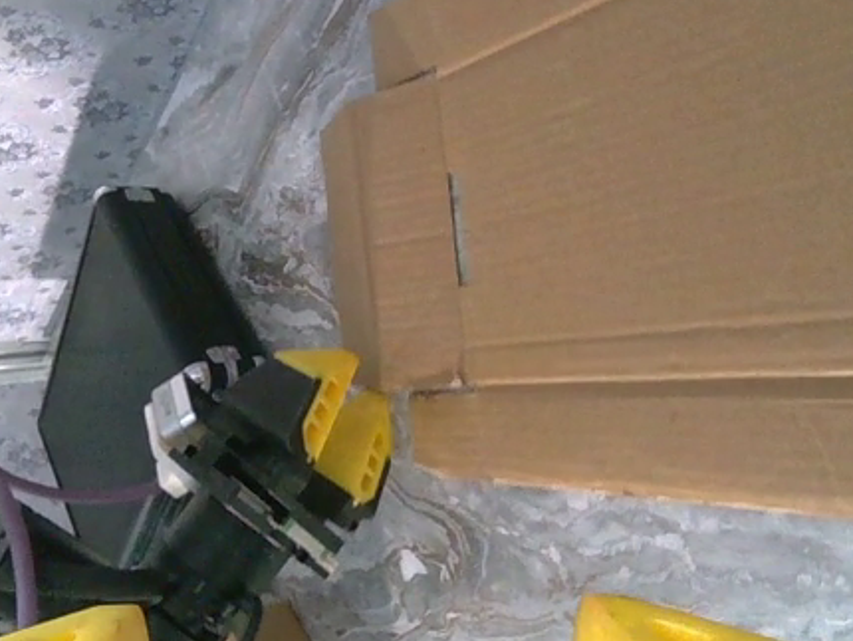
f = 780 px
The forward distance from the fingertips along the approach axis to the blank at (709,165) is 218 millimeters.
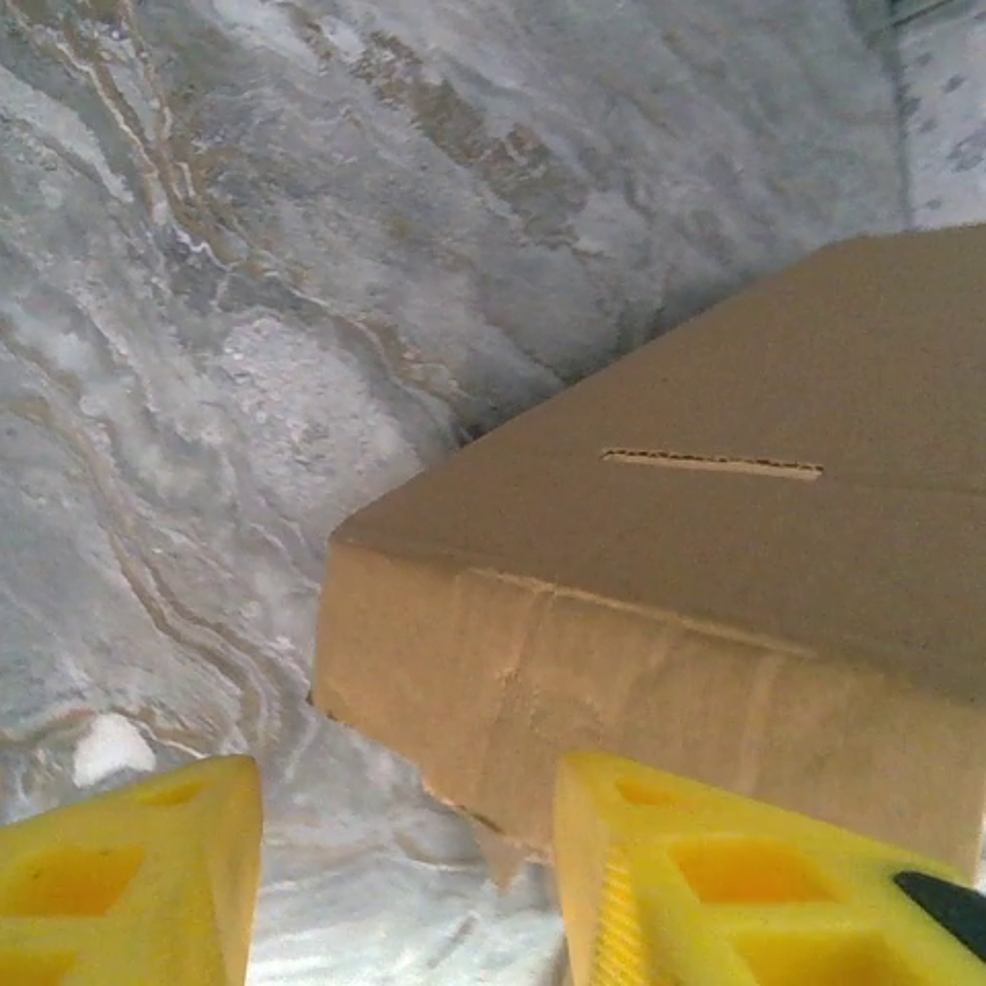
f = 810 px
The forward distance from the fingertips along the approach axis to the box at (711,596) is 54 millimeters.
